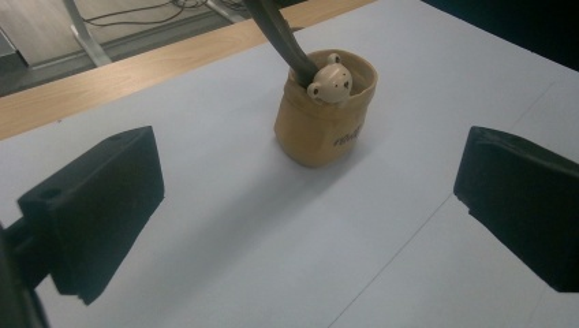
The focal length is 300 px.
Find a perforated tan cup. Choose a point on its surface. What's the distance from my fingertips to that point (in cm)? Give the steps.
Where the fingertips would meet: at (302, 151), depth ≈ 10.8 cm
Perforated tan cup: at (318, 126), depth ≈ 24.0 cm
Forward = object depth − fingertip depth = 24.0 − 10.8 = 13.2 cm
Right of the fingertips ≈ 1.9 cm
Down from the fingertips ≈ -2.6 cm
Total distance = √(forward² + right² + down²) = √(13.2² + 1.9² + (-2.6)²) = 13.6 cm
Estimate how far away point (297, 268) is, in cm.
22.0
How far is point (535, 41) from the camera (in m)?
0.521
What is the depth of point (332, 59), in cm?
20.7
